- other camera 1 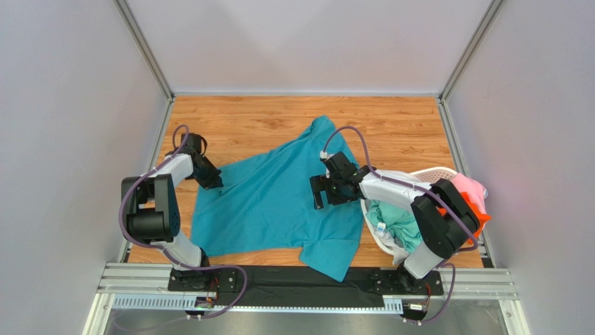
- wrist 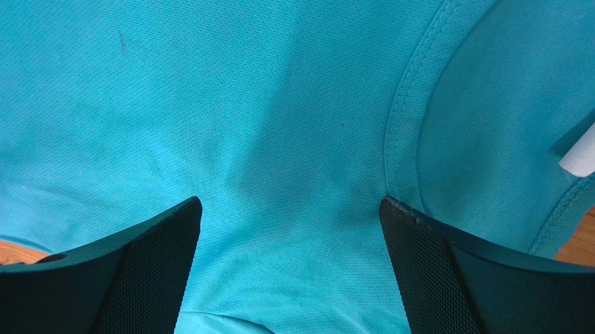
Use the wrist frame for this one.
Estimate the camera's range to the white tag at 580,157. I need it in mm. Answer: 120 mm
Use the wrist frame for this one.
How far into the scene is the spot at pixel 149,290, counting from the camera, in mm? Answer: 95 mm
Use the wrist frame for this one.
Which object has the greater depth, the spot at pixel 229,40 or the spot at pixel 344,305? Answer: the spot at pixel 344,305
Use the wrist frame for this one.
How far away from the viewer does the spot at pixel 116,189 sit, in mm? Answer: 190 mm
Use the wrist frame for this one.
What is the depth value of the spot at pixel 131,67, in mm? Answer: 149 mm
